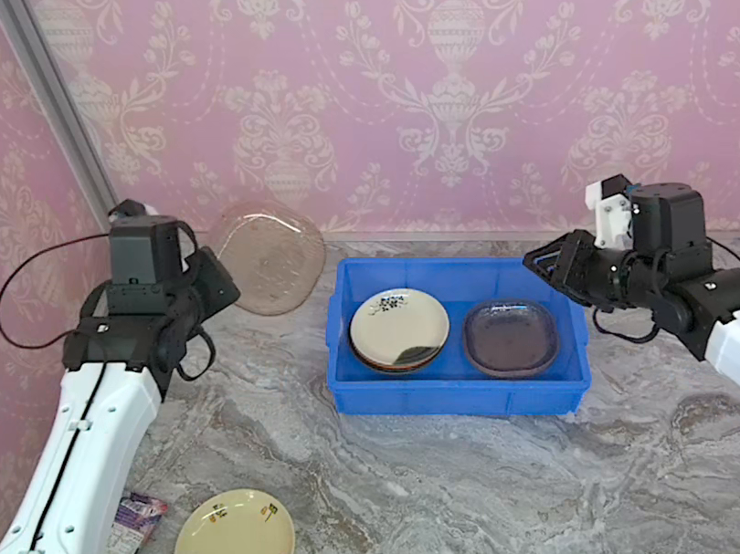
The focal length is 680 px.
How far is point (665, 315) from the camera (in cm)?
62.3
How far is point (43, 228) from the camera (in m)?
1.03
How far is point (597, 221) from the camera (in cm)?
75.7
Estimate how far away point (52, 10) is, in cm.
95.0
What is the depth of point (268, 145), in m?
1.12
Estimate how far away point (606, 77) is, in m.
1.02
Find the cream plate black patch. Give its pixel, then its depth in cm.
(398, 328), 106.4 cm
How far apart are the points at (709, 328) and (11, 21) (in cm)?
95.5
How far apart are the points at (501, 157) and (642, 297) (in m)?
0.52
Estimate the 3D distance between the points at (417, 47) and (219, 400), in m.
0.60
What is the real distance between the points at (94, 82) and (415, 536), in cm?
82.2
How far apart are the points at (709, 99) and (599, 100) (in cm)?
17.0
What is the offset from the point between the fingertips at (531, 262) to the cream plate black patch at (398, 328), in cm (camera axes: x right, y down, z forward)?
-16.7, 9.0, 23.1
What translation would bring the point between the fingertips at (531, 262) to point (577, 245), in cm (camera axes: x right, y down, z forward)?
3.1, -1.2, -10.7
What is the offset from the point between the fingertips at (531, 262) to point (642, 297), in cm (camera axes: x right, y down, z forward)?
8.7, 4.4, -14.7
